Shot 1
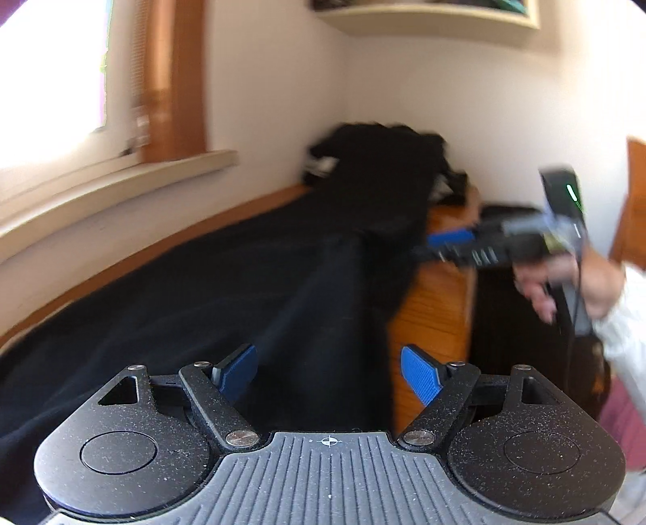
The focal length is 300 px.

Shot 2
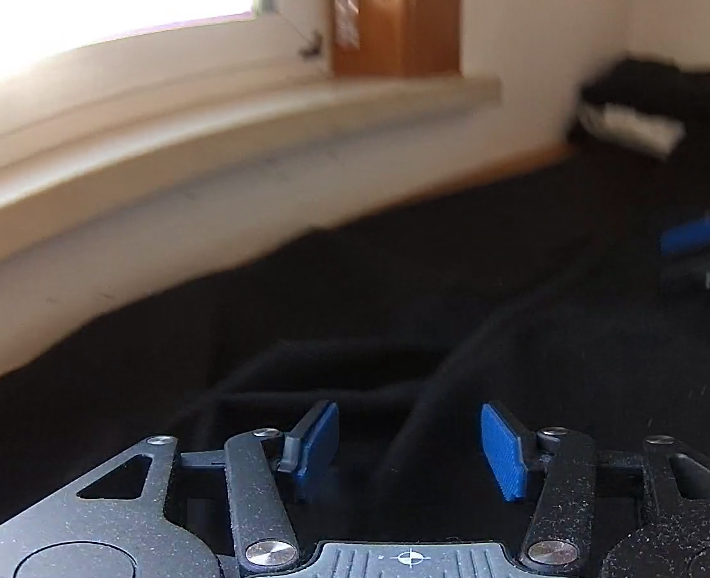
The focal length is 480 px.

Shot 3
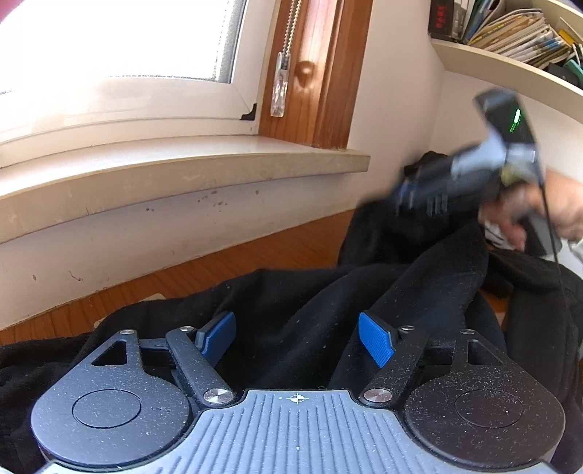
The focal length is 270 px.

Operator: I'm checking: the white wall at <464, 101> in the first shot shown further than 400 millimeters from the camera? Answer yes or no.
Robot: yes
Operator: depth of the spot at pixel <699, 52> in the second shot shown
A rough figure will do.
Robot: 634 millimeters
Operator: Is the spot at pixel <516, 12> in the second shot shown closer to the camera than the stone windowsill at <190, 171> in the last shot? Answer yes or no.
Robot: no
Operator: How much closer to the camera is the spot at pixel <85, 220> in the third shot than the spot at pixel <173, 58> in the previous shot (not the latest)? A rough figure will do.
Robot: 192 millimeters
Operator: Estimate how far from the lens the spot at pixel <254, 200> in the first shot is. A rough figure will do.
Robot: 543 millimeters
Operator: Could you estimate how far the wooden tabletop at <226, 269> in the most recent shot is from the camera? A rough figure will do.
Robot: 254 millimeters
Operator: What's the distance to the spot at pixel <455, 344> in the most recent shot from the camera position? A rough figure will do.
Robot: 77 millimeters
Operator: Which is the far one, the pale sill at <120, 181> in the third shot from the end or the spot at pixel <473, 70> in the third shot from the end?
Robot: the spot at pixel <473, 70> in the third shot from the end
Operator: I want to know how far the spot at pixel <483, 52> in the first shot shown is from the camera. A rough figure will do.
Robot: 586 millimeters
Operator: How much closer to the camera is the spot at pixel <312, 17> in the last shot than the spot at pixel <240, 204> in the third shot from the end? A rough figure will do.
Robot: 255 millimeters
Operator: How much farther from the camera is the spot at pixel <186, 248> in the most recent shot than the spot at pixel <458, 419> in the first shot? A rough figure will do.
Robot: 181 millimeters
